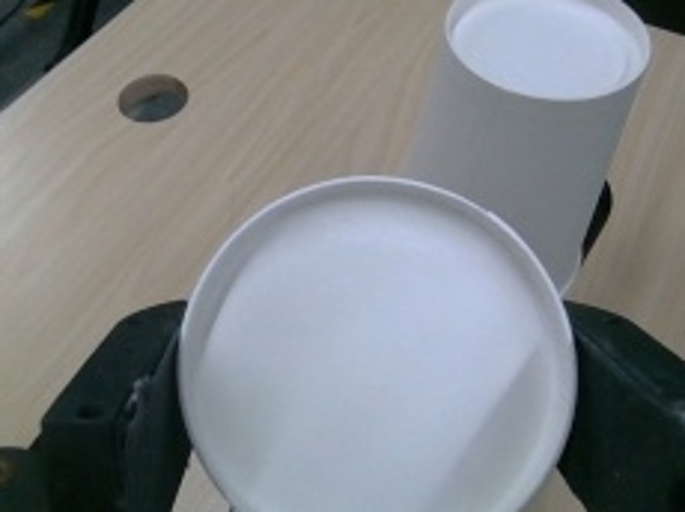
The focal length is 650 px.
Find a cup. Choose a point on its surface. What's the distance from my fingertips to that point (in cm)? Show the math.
Where the fingertips would meet: at (362, 349), depth ≈ 11.4 cm
Cup: at (537, 75), depth ≈ 16.3 cm
Forward = object depth − fingertip depth = 16.3 − 11.4 = 4.9 cm
Right of the fingertips ≈ 4.9 cm
Down from the fingertips ≈ -6.6 cm
Distance = √(forward² + right² + down²) = √(4.9² + 4.9² + (-6.6)²) = 9.6 cm
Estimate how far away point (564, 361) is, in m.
0.09
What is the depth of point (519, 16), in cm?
17.8
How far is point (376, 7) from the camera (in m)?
0.50
